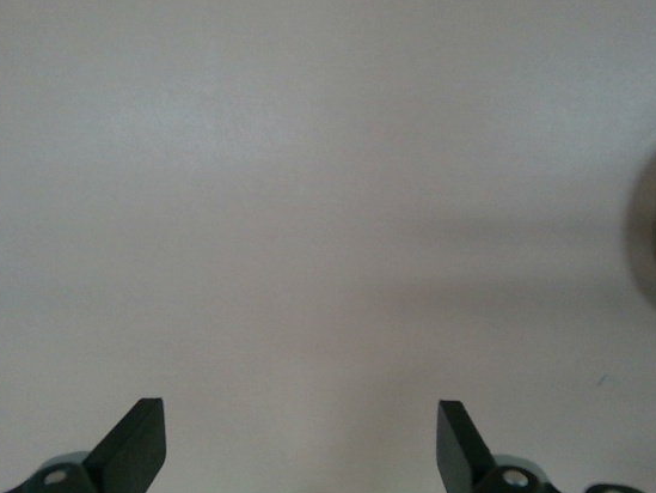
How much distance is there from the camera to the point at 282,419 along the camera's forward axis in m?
0.673

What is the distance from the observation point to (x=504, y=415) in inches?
25.88

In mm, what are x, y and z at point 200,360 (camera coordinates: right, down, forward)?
(-184, 164, 662)

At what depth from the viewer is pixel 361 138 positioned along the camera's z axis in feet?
1.964

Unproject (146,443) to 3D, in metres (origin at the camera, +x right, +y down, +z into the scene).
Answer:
(-0.054, 0.058, 0.136)

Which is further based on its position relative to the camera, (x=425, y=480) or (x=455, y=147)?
(x=425, y=480)

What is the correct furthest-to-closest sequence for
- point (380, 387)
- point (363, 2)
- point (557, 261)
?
point (380, 387) > point (557, 261) > point (363, 2)

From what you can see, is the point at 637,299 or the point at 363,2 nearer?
the point at 363,2

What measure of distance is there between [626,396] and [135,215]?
2.397 feet

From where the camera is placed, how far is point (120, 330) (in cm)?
66.0

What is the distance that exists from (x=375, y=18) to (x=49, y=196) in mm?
492

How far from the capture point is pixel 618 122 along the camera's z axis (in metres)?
0.583

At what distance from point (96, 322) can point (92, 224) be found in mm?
141

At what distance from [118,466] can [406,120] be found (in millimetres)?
544

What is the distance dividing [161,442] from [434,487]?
64.5 centimetres

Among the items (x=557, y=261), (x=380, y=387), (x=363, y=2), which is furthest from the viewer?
(x=380, y=387)

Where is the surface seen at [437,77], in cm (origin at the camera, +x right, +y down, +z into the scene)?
(13.8, -21.2, 58.3)

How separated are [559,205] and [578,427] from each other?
32.4 centimetres

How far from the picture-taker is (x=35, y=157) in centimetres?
62.2

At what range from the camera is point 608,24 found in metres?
0.564

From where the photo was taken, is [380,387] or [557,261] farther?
[380,387]

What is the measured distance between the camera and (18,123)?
0.615m

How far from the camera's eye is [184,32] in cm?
58.7
